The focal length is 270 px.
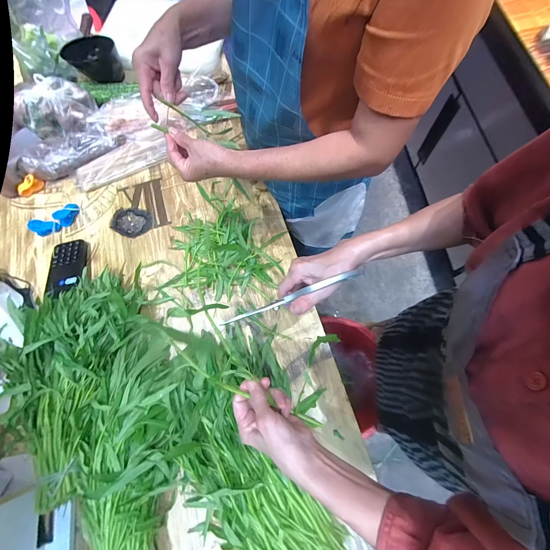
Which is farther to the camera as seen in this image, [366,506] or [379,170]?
[379,170]

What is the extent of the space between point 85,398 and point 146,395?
11.9cm

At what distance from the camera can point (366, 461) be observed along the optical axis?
1.575 ft

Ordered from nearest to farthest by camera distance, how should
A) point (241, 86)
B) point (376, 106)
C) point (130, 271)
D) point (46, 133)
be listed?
point (376, 106), point (241, 86), point (130, 271), point (46, 133)

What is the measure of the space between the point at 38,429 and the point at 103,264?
0.321 metres

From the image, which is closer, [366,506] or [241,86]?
[366,506]

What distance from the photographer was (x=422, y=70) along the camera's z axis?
28.8 centimetres

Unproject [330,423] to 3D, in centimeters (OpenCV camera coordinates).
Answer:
(10.2, 27.3, 49.9)

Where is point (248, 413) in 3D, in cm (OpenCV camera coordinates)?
(-3.4, 17.5, 34.4)

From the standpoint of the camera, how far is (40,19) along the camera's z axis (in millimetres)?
743

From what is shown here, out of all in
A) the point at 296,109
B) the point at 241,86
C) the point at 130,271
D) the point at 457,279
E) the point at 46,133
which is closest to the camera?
the point at 296,109

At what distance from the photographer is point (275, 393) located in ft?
1.168

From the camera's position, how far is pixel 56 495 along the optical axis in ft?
1.375

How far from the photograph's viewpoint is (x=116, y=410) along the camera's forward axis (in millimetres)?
447

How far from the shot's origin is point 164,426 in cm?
44.9

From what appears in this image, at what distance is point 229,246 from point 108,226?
39.1 centimetres

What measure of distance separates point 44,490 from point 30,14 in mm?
1134

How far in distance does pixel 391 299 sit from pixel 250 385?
1047 millimetres

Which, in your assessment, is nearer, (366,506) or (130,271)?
(366,506)

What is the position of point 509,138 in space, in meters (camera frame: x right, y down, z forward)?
(1.107, -0.645, 1.282)

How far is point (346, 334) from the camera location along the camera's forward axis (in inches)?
36.55

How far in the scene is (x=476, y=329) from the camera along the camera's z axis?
23.0 cm

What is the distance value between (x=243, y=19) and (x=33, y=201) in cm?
65.1
